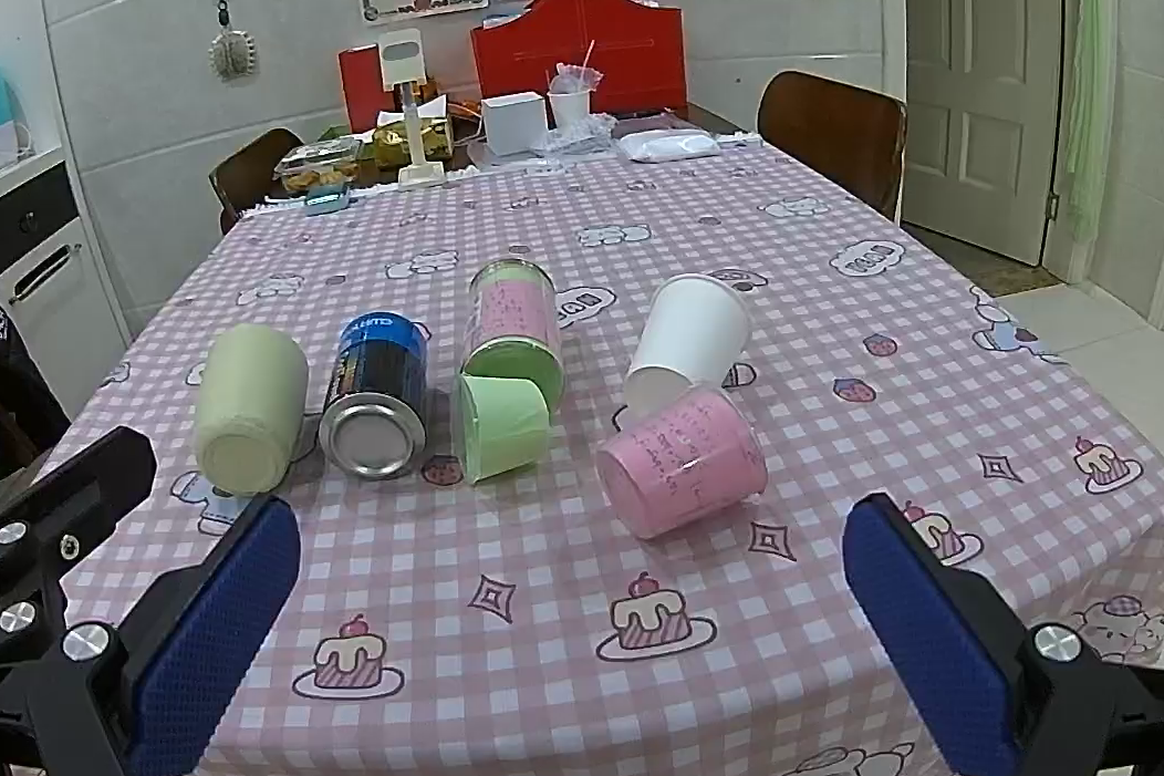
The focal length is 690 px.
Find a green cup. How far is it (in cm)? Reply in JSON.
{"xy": [506, 425], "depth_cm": 37.5}
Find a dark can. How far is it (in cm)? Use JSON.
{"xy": [371, 430], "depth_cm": 38.1}
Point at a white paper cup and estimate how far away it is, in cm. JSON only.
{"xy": [696, 330], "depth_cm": 41.9}
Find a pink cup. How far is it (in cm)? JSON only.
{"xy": [690, 459], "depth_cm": 32.1}
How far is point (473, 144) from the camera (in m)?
1.181
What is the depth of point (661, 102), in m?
1.326
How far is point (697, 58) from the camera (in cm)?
149.5
